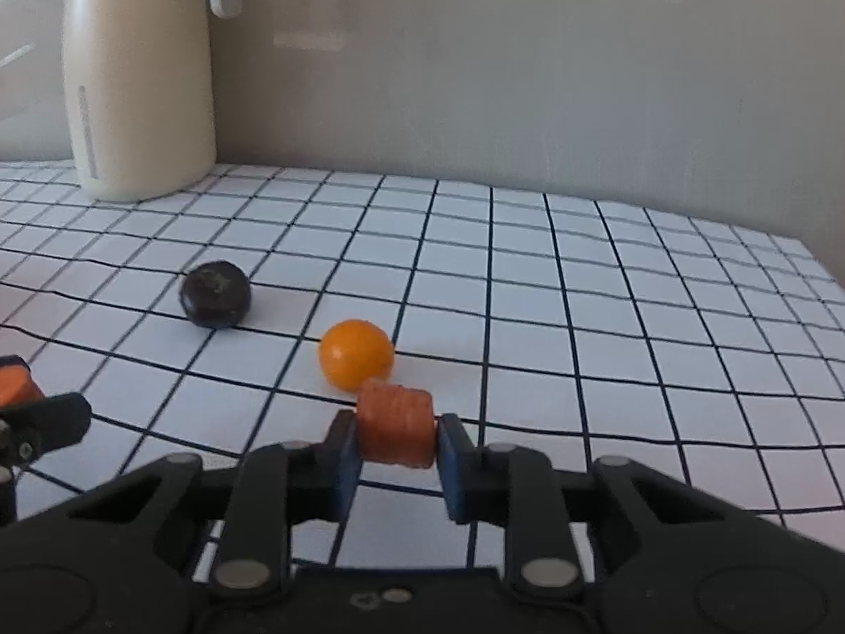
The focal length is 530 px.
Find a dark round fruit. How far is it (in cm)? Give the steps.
Pixel: (214, 290)
Edges: (215, 261), (215, 328)
Span in pixels = 328 - 261 = 67 px
Actual span ≈ 3.5 cm
Distance = focal length × actual span / span in pixels = 530 × 3.5 / 67 = 27.7 cm
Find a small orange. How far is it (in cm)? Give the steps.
Pixel: (354, 351)
Edges: (321, 368), (389, 340)
Span in pixels = √((389 - 321)² + (368 - 340)²) = 74 px
Actual span ≈ 3.3 cm
Distance = focal length × actual span / span in pixels = 530 × 3.3 / 74 = 23.6 cm
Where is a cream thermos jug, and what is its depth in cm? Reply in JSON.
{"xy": [136, 18], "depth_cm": 31.7}
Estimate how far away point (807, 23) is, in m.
0.31
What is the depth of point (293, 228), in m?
0.36
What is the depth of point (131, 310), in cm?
27.6
